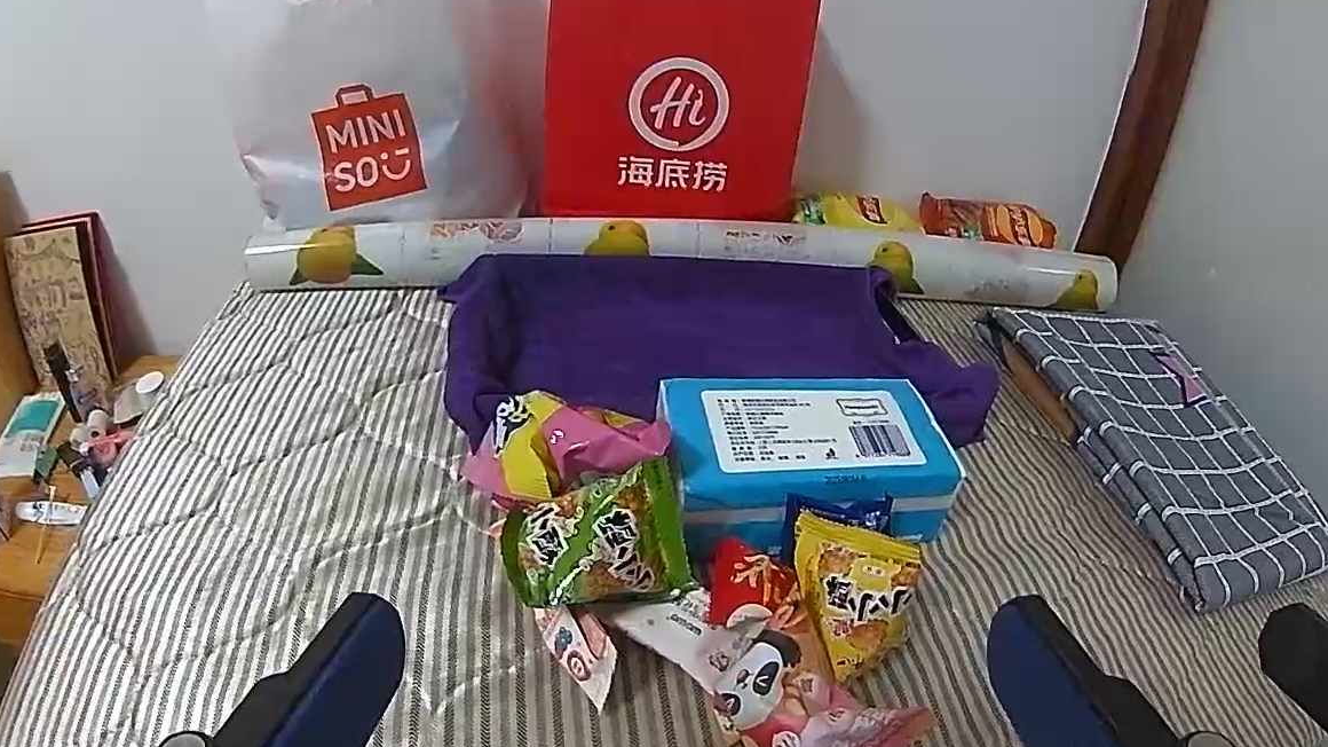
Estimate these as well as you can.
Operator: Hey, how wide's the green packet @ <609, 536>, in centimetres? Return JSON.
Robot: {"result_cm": 4.7}
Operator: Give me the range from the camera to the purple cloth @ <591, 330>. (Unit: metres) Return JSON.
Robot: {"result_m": 0.530}
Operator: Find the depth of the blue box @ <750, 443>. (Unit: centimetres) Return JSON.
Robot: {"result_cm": 35.6}
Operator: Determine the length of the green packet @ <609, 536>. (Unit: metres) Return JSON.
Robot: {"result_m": 0.077}
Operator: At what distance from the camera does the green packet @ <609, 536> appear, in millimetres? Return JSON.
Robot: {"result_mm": 278}
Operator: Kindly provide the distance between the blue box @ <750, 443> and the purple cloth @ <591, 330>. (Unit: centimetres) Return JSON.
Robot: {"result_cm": 21.8}
